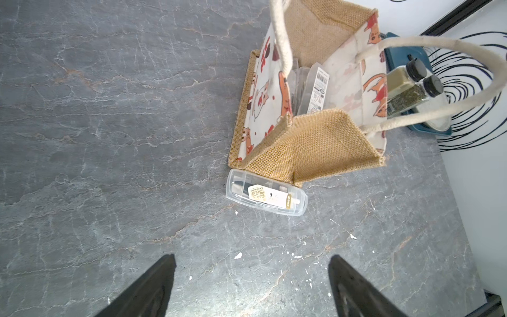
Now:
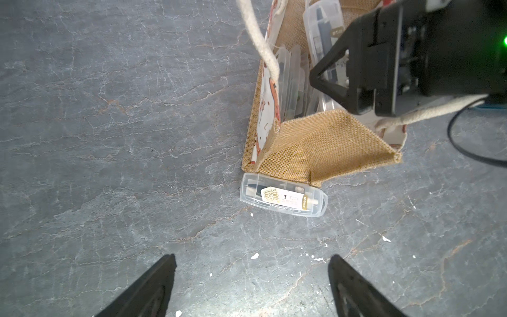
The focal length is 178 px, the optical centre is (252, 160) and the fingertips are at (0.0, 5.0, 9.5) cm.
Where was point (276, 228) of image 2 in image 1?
[260, 227]
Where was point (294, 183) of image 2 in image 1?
[278, 182]
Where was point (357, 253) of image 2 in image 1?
[330, 250]
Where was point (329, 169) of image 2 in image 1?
[314, 170]
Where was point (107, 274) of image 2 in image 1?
[57, 284]
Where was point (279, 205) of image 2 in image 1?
[265, 203]
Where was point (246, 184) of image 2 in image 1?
[232, 181]
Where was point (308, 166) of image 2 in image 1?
[292, 166]
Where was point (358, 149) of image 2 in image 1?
[346, 151]
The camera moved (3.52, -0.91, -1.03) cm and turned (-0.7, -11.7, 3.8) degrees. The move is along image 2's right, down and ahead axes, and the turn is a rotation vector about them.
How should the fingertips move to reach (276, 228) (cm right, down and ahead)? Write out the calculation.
Match in image 1: (260, 227)
Lens distortion: small
Corrected for the turn = (260, 227) rotated by (0.7, 11.7, -3.8) degrees = (302, 225)
Parallax in x = 302 - 276 = 26 px
Pixels from centre = 302 - 252 = 50 px
Depth = (focal length * move right - pixels from centre * move ahead) / parallax = (178 * 3.52 - 50 * (-1.03)) / 26 = (626.56 - (-51.5)) / 26 = 678.06 / 26 = 26.1 cm
Right of the camera ≈ 3.5 cm
Down from the camera ≈ 9.4 cm
From the fingertips = (right, down, depth) - fingertips = (3.5, 9.4, 26.1) - (0.0, 5.0, 9.5) = (3.5, 4.4, 16.6) cm
If I closed now, would that point be between the fingertips? no
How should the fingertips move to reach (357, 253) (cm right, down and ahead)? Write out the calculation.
Match in image 1: (330, 250)
Lens distortion: small
Corrected for the turn = (330, 250) rotated by (0.7, 11.7, -3.8) degrees = (384, 251)
Parallax in x = 384 - 357 = 27 px
Pixels from centre = 384 - 252 = 132 px
Depth = (focal length * move right - pixels from centre * move ahead) / parallax = (178 * 3.52 - 132 * (-1.03)) / 27 = (626.56 - (-135.96)) / 27 = 762.52 / 27 = 28.2 cm
Right of the camera ≈ 16.7 cm
Down from the camera ≈ 14.0 cm
From the fingertips = (right, down, depth) - fingertips = (16.7, 14.0, 28.2) - (0.0, 5.0, 9.5) = (16.7, 9.0, 18.7) cm
If I closed now, would that point be between the fingertips? no
